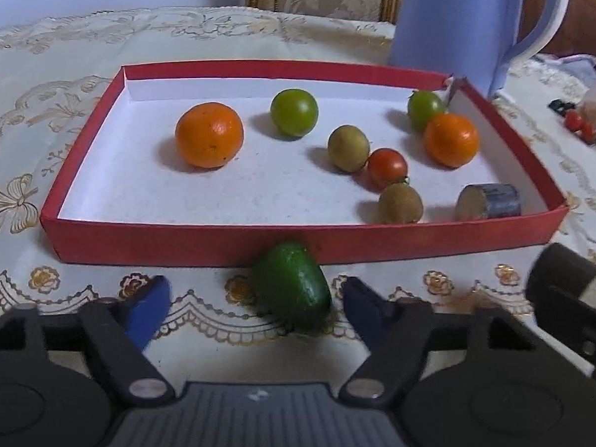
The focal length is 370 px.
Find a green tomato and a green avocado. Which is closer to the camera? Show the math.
Green tomato: pixel (294, 107), depth ≈ 25.3 cm
Green avocado: pixel (291, 287), depth ≈ 15.1 cm
Depths: 15.1 < 25.3
Answer: green avocado
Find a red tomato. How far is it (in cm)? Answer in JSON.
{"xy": [387, 168], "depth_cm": 22.1}
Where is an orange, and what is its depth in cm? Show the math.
Pixel: (208, 134)
Edge pixels: (185, 159), (234, 110)
Size in the image = sqrt((234 - 185)^2 + (159 - 110)^2) = 69 px
Physical size ≈ 4.3 cm
Depth = focal length * physical size / size in the image = 370 * 4.3 / 69 = 23.1 cm
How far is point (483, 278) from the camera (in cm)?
18.2
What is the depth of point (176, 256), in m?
0.17
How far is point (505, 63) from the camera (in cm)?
32.6
